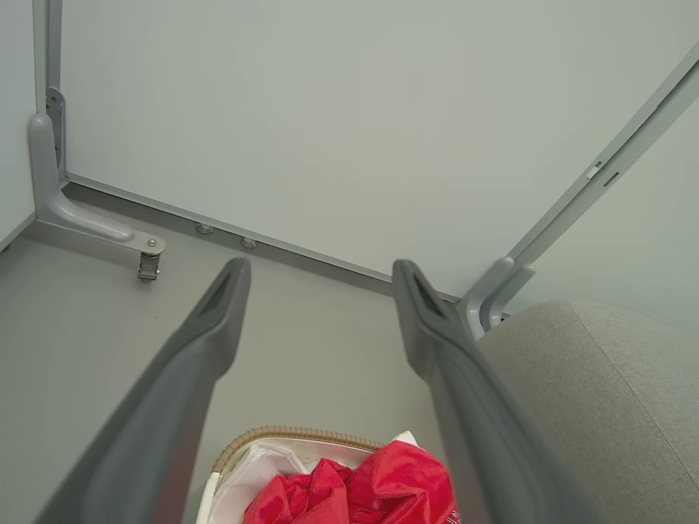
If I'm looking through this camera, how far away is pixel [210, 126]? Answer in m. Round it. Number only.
0.59
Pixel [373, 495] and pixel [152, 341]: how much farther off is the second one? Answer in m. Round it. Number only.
0.13
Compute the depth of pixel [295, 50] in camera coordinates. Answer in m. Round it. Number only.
0.53
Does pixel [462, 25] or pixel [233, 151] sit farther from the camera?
pixel [233, 151]
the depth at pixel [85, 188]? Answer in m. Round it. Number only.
0.64
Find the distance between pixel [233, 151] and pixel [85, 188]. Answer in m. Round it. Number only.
0.31
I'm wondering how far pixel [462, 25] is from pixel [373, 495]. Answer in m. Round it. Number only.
0.63
